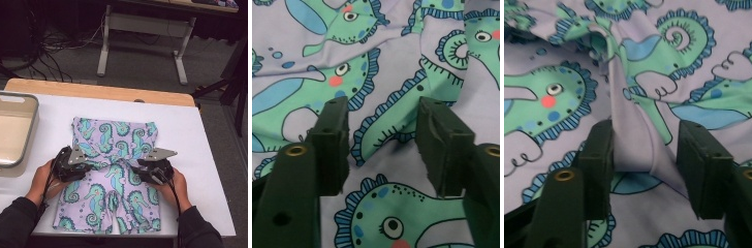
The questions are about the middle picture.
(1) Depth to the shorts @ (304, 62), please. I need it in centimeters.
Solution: 14.1 centimeters
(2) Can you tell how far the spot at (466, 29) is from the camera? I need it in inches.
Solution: 5.7 inches
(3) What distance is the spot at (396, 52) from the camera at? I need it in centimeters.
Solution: 12.2 centimeters
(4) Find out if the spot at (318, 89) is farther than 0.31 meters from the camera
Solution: No
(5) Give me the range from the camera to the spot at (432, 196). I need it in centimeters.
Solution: 9.8 centimeters
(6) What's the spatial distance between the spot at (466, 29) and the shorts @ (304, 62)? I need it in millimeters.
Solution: 106 millimeters
